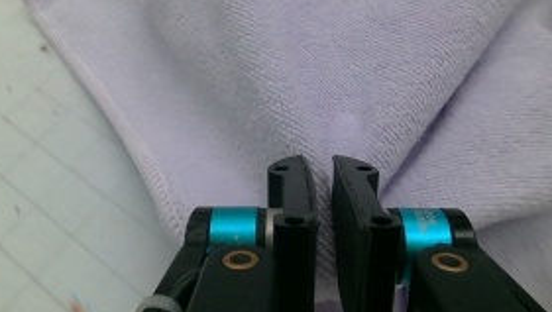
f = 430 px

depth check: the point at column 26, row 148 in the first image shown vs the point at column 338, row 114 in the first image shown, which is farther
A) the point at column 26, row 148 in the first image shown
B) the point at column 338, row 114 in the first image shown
A)
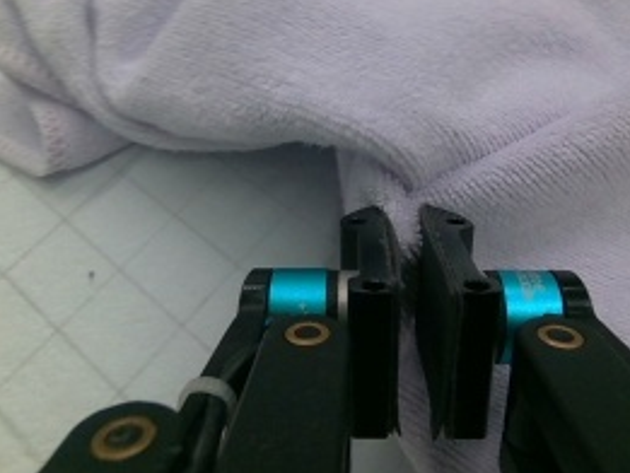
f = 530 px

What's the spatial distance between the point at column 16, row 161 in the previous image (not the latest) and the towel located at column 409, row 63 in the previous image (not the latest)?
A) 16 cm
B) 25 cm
A)
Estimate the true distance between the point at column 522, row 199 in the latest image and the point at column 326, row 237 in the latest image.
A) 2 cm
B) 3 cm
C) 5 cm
C)
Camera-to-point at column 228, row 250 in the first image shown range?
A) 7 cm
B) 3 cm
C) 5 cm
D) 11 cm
A)
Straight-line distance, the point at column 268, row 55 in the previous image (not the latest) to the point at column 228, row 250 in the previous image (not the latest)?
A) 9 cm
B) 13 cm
A)
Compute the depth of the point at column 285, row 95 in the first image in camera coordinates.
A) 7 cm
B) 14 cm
B)
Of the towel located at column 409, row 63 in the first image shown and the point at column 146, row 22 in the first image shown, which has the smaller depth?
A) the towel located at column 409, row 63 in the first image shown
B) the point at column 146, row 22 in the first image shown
A)
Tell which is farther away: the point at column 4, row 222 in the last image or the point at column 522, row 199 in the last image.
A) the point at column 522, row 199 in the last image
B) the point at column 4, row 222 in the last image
B)
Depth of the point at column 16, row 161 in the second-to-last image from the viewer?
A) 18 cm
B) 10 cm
A)
